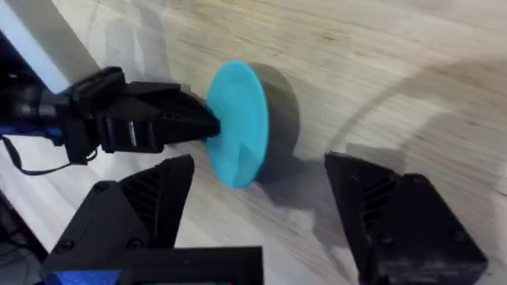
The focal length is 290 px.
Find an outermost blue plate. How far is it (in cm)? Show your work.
Pixel: (236, 103)
Edge pixels: (236, 187), (238, 61)
Size in the image = sqrt((238 - 236)^2 + (187 - 61)^2) = 126 px
Real size: about 11.1 cm
Depth = focal length * real size / size in the image = 290 * 11.1 / 126 = 25.5 cm
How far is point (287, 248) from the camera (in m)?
0.27
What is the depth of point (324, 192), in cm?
25.2
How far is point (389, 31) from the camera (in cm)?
21.8
